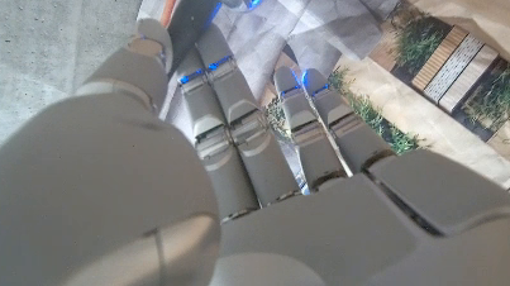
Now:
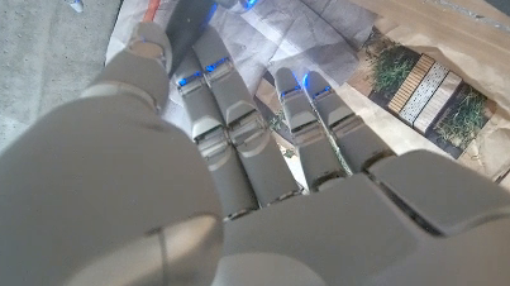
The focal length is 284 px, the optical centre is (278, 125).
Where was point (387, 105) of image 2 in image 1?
[411, 81]
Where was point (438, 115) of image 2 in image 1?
[468, 93]
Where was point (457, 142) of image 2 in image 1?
[488, 123]
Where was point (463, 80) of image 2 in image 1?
[500, 55]
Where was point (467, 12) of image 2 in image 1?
out of view
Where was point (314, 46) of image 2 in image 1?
[336, 18]
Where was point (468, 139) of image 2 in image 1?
[501, 121]
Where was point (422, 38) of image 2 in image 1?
[454, 8]
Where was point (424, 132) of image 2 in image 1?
[451, 111]
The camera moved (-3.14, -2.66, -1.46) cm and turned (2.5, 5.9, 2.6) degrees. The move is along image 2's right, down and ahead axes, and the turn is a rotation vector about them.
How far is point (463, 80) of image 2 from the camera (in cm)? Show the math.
Match in image 1: (500, 55)
Lens distortion: small, but non-square pixels can throw off triangulation
Depth by eye ~ 54.6 cm
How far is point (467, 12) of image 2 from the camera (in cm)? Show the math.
Match in image 1: out of view, so can't triangulate
Depth by eye ~ 32.0 cm
